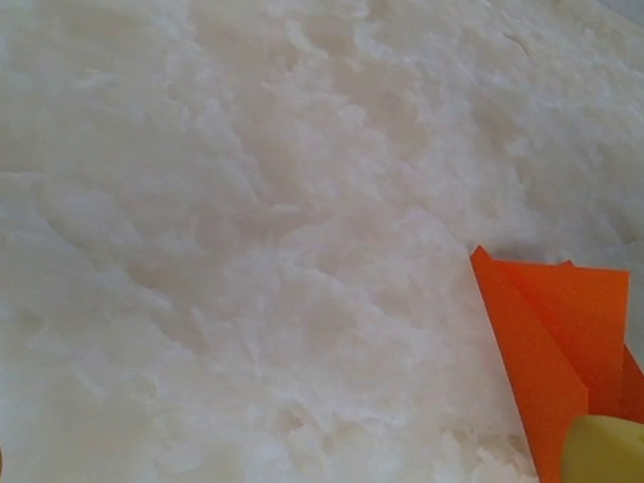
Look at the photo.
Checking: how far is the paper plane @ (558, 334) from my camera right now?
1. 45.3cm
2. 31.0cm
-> 2
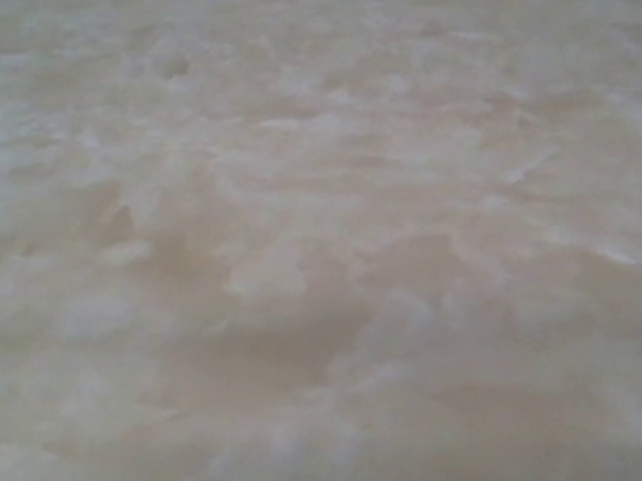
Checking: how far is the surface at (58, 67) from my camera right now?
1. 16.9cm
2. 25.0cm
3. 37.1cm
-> 3
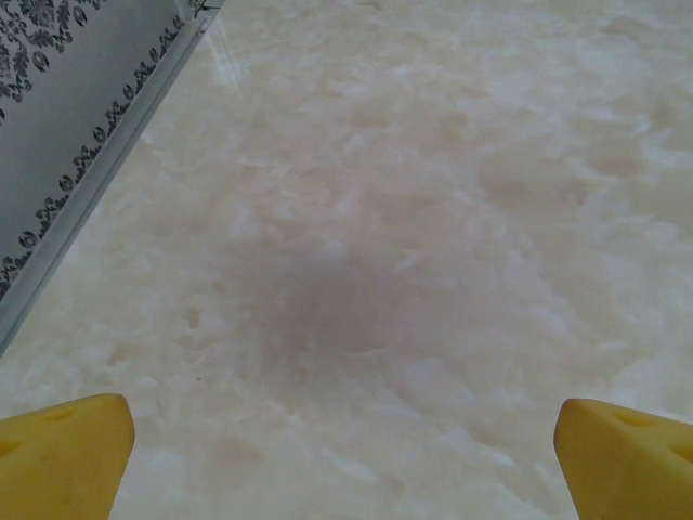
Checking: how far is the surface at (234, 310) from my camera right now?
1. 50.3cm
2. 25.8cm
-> 2
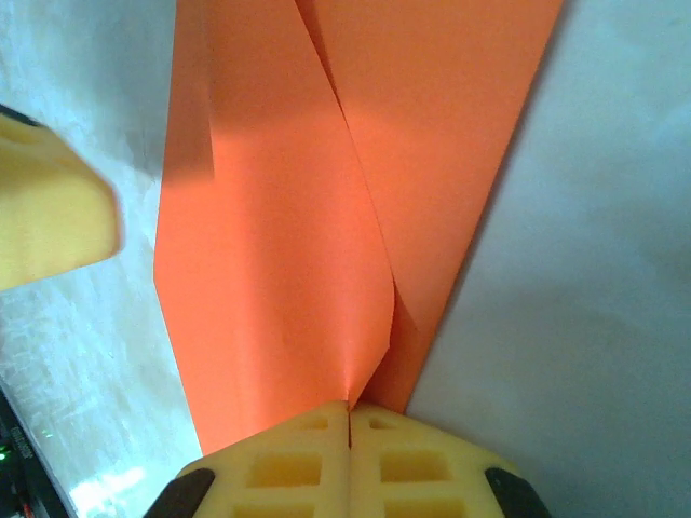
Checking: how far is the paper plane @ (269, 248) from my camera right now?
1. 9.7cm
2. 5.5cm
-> 1
